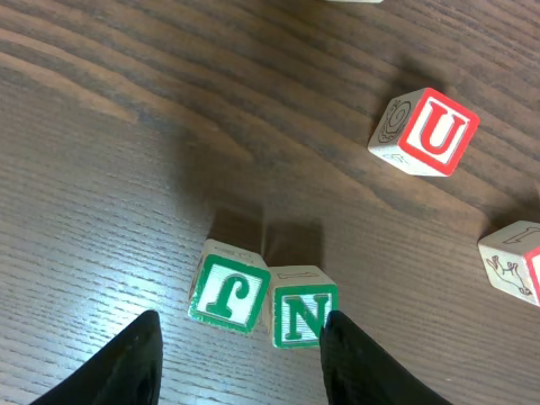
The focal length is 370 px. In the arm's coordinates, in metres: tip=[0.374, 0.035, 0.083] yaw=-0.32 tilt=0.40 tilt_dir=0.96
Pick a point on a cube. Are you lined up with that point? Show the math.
Cube: at (230, 286)
Going straight down, the gripper lands at: (218, 271)
Error right in the picture ≈ 0.005 m
Error up in the picture ≈ -0.006 m
Picture right, in the arm's axes = (cos(yaw), sin(yaw)) = (cos(-0.32), sin(-0.32)) = (0.949, -0.315)
Picture up, in the arm's axes = (-sin(yaw), cos(yaw)) = (0.315, 0.949)
Move = error right × picture right + error up × picture up = 0.005 × (0.949, -0.315) + (-0.006) × (0.315, 0.949) = (0.003, -0.007) m
New position = tip + move = (0.374, 0.035) + (0.003, -0.007) = (0.377, 0.028) m
Length of the move = √(0.003² + (-0.007)²) = 0.008 m
Lined up (within 0.02 m)? 0.008 < 0.02, so yes
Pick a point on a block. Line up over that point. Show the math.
Block: at (420, 141)
Going straight down, the gripper lands at: (218, 271)
Error right in the picture ≈ 0.088 m
Error up in the picture ≈ 0.058 m
Picture right, in the arm's axes = (cos(yaw), sin(yaw)) = (cos(-0.32), sin(-0.32)) = (0.949, -0.315)
Picture up, in the arm's axes = (-sin(yaw), cos(yaw)) = (0.315, 0.949)
Move = error right × picture right + error up × picture up = 0.088 × (0.949, -0.315) + 0.058 × (0.315, 0.949) = (0.102, 0.027) m
New position = tip + move = (0.374, 0.035) + (0.102, 0.027) = (0.476, 0.062) m
Length of the move = √(0.102² + 0.027²) = 0.106 m
Lined up to begin with (within 0.02 m)? 0.106 ≥ 0.02, so no
